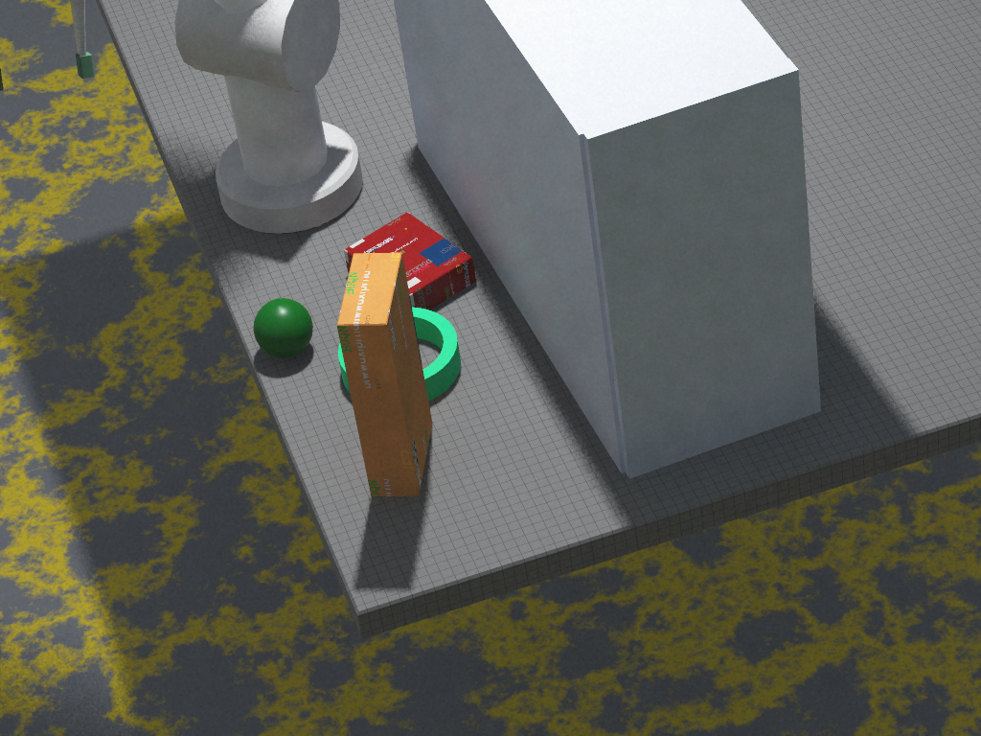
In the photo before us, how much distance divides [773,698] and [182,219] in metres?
1.108

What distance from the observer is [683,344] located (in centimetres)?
237.9

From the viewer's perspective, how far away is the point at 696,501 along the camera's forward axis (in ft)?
7.931

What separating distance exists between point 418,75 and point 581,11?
0.376 m

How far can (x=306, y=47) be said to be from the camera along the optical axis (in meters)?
2.627

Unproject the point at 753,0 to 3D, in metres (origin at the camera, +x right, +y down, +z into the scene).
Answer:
(0.245, -0.342, 2.905)

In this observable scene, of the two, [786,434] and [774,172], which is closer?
[774,172]

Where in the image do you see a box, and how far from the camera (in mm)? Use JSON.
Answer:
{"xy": [422, 259], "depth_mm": 2634}

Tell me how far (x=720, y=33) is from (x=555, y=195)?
178mm

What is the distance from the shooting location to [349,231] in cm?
271.9

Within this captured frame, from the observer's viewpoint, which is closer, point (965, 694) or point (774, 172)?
point (774, 172)

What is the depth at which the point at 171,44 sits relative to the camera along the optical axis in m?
2.964

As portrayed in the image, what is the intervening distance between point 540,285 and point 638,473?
178 millimetres

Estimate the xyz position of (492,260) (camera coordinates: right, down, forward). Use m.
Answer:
(0.002, -0.091, 2.650)

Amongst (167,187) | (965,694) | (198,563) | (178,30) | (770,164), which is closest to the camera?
(770,164)

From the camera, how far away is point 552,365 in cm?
255.6

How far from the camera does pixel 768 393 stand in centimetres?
244.4

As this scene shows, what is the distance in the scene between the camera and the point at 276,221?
8.904 ft
